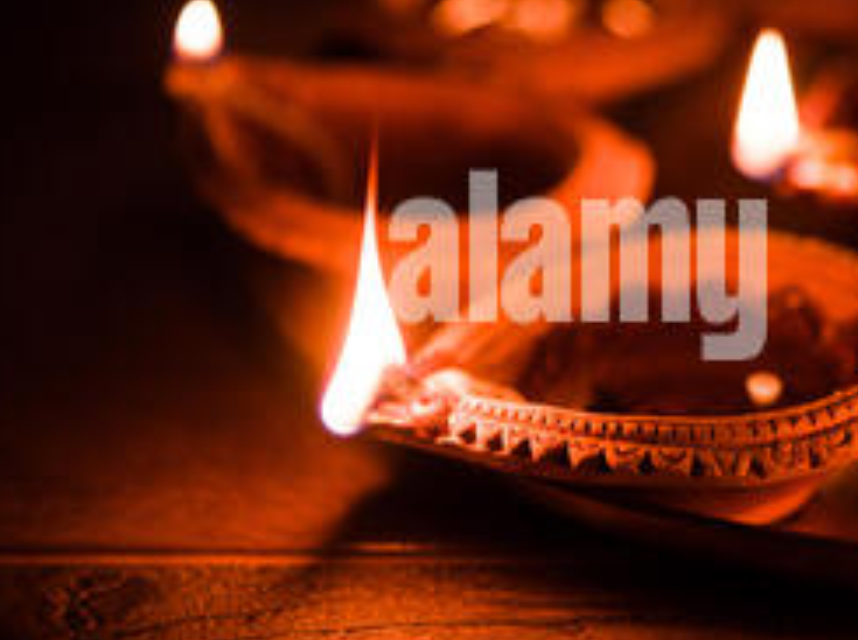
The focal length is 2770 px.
The maximum extent of the burning wick near (x=365, y=337) is roughly 0.037 m.
Relative to the camera, the clay oil lamp near (x=667, y=386) sits at a depth of 0.379 m.
